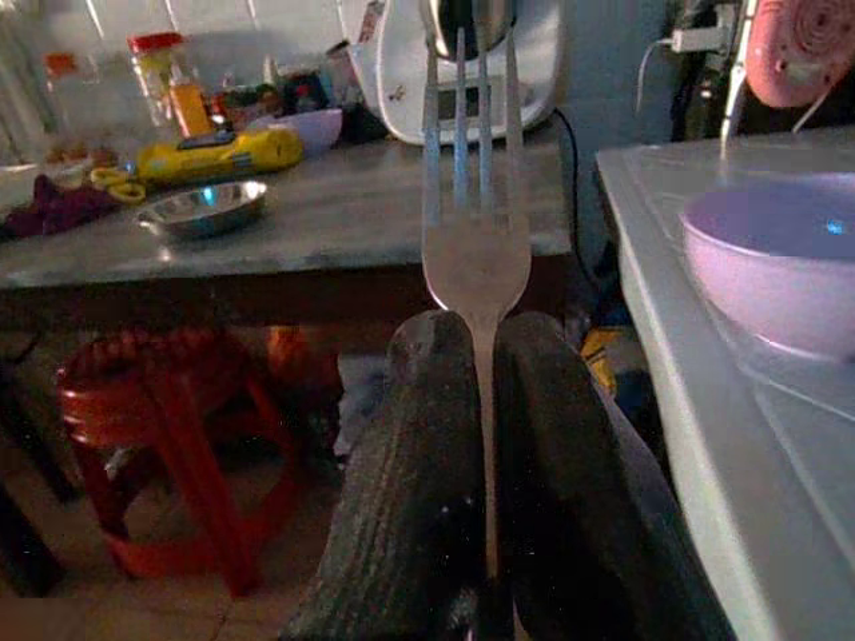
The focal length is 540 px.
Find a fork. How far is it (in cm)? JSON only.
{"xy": [476, 250], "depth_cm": 11.9}
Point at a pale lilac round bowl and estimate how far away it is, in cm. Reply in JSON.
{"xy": [794, 277], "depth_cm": 21.4}
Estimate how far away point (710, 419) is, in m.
0.23
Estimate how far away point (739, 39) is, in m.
0.65
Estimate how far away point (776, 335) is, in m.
0.25
